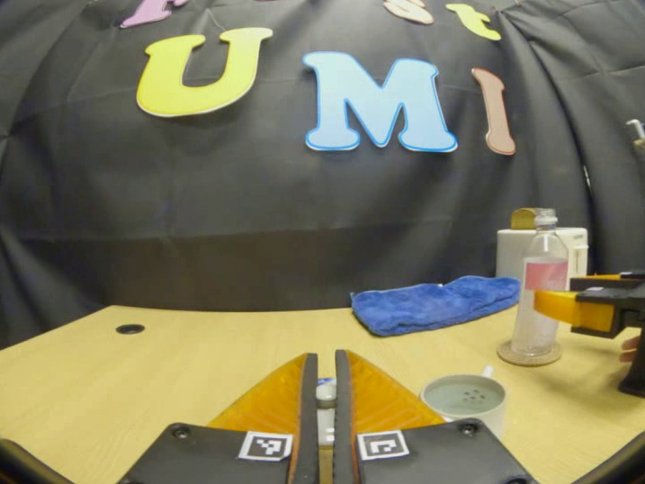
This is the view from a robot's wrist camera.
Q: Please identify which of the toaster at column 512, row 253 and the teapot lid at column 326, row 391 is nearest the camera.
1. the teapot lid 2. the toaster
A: 1
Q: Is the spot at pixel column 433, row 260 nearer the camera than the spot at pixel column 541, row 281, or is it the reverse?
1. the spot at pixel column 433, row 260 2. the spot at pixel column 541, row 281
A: 2
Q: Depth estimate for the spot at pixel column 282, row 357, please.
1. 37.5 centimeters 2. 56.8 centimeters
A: 1
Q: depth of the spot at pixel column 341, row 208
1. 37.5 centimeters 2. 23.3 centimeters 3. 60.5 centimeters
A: 3
